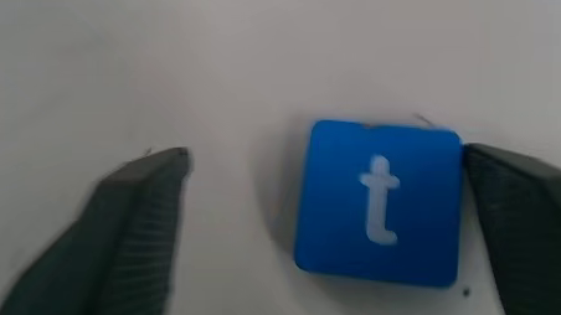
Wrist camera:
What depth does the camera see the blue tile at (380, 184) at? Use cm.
11.0

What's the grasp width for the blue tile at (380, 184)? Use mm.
35

